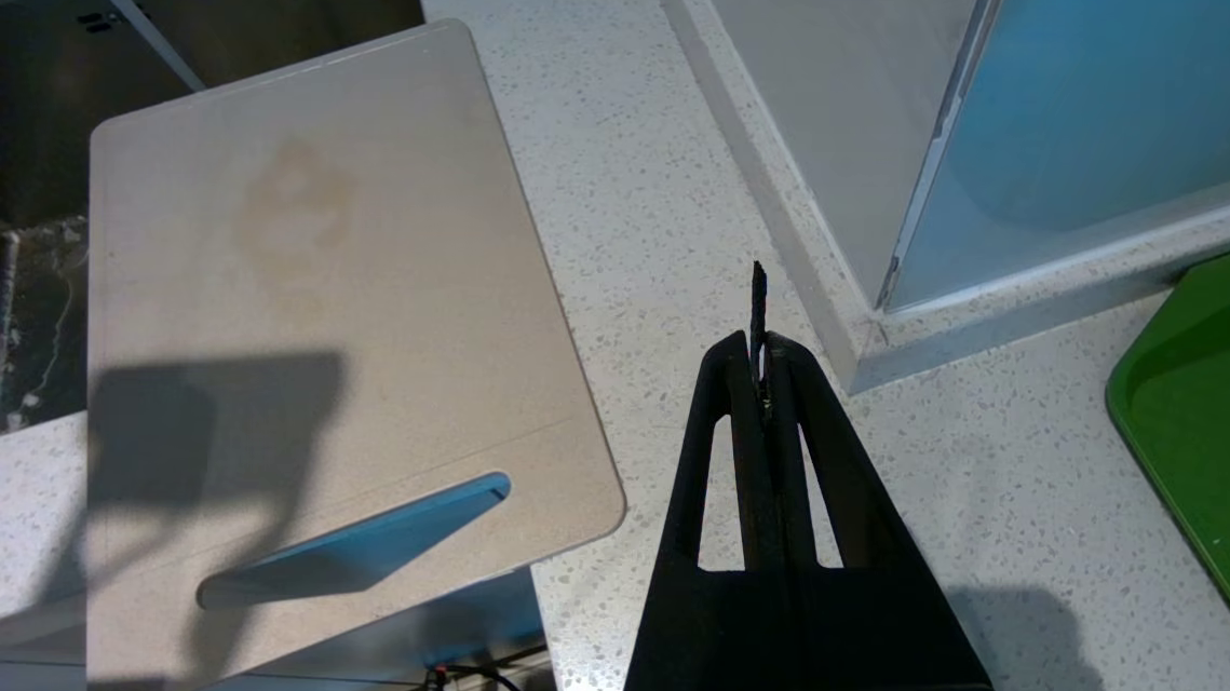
the beige cutting board seen at column 338, row 367 real width	248mm
